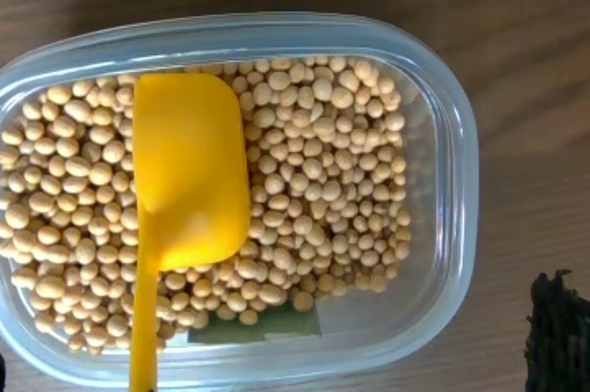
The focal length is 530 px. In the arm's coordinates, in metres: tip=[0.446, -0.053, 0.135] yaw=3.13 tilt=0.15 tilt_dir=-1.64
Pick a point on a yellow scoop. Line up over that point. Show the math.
Yellow scoop: at (190, 155)
Where the gripper would land: (244, 209)
Offset right in the image ≈ -0.016 m
Offset up in the image ≈ 0.018 m
Image right, in the arm's axes = (cos(yaw), sin(yaw)) = (cos(3.13), sin(3.13)) = (-1.000, 0.012)
Image up, in the arm's axes = (-sin(yaw), cos(yaw)) = (-0.012, -1.000)
Move = offset right × image right + offset up × image up = -0.016 × (-1.000, 0.012) + 0.018 × (-0.012, -1.000) = (0.016, -0.018) m
Target = tip + move = (0.446, -0.053) + (0.016, -0.018) = (0.462, -0.071) m
Length of the move = √(0.016² + (-0.018)²) = 0.024 m
Lined up before the move (within 0.02 m)? 0.024 ≥ 0.02, so no
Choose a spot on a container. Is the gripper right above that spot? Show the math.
Container: at (378, 325)
Where the gripper would land: (244, 209)
Offset right in the image ≈ 0.047 m
Offset up in the image ≈ -0.046 m
Image right, in the arm's axes = (cos(yaw), sin(yaw)) = (cos(3.13), sin(3.13)) = (-1.000, 0.012)
Image up, in the arm's axes = (-sin(yaw), cos(yaw)) = (-0.012, -1.000)
Move = offset right × image right + offset up × image up = 0.047 × (-1.000, 0.012) + (-0.046) × (-0.012, -1.000) = (-0.046, 0.047) m
Target = tip + move = (0.446, -0.053) + (-0.046, 0.047) = (0.400, -0.006) m
Length of the move = √((-0.046)² + 0.047²) = 0.066 m
Lined up (within 0.02 m)? 0.066 ≥ 0.02, so no
